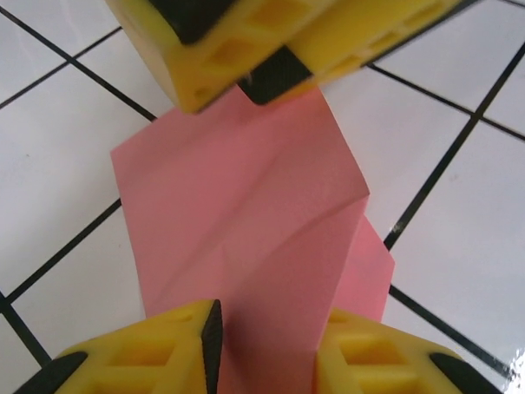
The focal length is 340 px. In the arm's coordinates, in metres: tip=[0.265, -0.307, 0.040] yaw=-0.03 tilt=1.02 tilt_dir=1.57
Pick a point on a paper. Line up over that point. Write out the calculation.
Paper: pixel (197, 198)
Going straight down, the gripper lands at: (260, 335)
Offset right in the image ≈ -0.027 m
Offset up in the image ≈ 0.053 m
Image right, in the arm's axes = (cos(yaw), sin(yaw)) = (cos(-0.03), sin(-0.03)) = (1.000, -0.030)
Image up, in the arm's axes = (-sin(yaw), cos(yaw)) = (0.030, 1.000)
Move = offset right · image right + offset up · image up = -0.027 · (1.000, -0.030) + 0.053 · (0.030, 1.000) = (-0.025, 0.054) m
New position = tip + move = (0.265, -0.307) + (-0.025, 0.054) = (0.240, -0.253) m
Length of the move = √((-0.025)² + 0.054²) = 0.060 m
Lined up already (within 0.02 m)? 0.060 ≥ 0.02, so no
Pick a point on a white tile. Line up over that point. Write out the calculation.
White tile: pixel (47, 180)
Going straight down, the gripper lands at: (260, 335)
Offset right in the image ≈ -0.100 m
Offset up in the image ≈ 0.068 m
Image right, in the arm's axes = (cos(yaw), sin(yaw)) = (cos(-0.03), sin(-0.03)) = (1.000, -0.030)
Image up, in the arm's axes = (-sin(yaw), cos(yaw)) = (0.030, 1.000)
Move = offset right · image right + offset up · image up = -0.100 · (1.000, -0.030) + 0.068 · (0.030, 1.000) = (-0.098, 0.071) m
New position = tip + move = (0.265, -0.307) + (-0.098, 0.071) = (0.167, -0.236) m
Length of the move = √((-0.098)² + 0.071²) = 0.121 m
Lined up already (within 0.02 m)? 0.121 ≥ 0.02, so no
